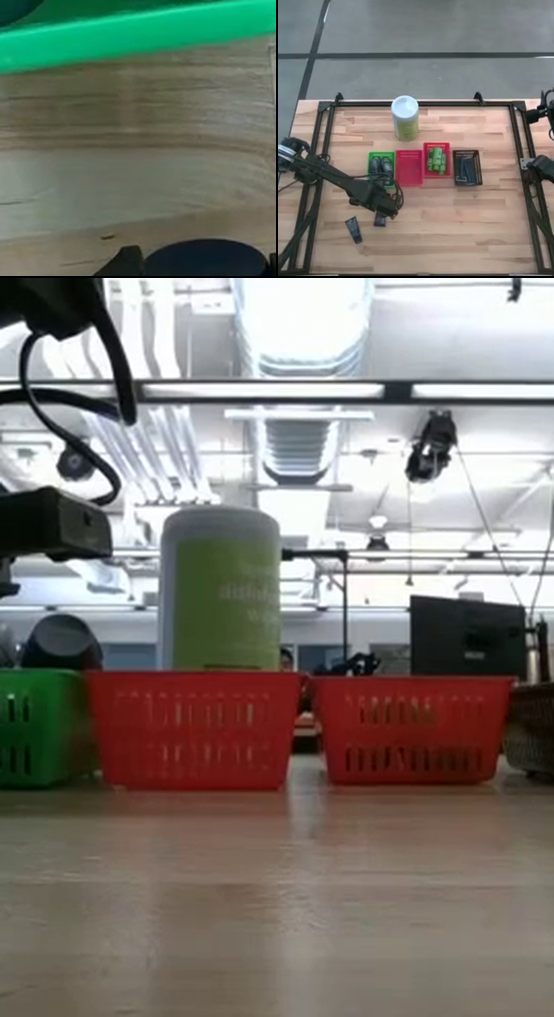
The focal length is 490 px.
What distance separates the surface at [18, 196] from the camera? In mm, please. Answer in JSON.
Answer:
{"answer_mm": 120}
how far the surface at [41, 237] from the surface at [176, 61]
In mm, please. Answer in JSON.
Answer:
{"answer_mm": 54}
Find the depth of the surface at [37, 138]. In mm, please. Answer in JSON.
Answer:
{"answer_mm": 119}
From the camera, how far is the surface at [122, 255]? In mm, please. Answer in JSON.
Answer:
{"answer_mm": 101}
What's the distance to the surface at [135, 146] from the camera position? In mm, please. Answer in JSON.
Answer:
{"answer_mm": 119}
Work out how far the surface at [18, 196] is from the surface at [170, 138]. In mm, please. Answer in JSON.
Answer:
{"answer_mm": 39}
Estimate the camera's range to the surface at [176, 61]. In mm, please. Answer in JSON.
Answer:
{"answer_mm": 117}
